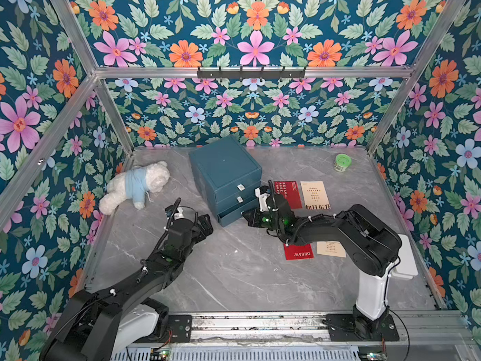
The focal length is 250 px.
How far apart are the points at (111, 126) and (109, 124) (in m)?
0.014
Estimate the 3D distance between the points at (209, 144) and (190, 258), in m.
0.412
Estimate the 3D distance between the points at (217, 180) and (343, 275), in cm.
53.2
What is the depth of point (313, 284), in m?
0.838
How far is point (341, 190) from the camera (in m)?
1.069
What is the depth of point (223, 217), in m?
0.901
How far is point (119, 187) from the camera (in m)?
0.995
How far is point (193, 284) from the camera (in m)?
0.840
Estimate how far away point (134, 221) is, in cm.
98.4
